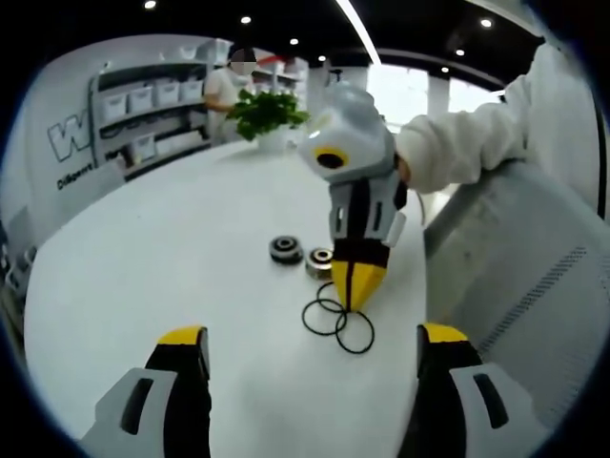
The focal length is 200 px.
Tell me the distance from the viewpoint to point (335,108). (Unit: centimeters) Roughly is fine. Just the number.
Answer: 14
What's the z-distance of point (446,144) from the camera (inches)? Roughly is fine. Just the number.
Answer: 7
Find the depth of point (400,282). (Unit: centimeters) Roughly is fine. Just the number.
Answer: 22
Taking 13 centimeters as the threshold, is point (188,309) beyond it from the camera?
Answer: yep
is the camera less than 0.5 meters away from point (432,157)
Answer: yep
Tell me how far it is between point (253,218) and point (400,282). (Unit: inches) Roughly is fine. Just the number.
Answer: 10
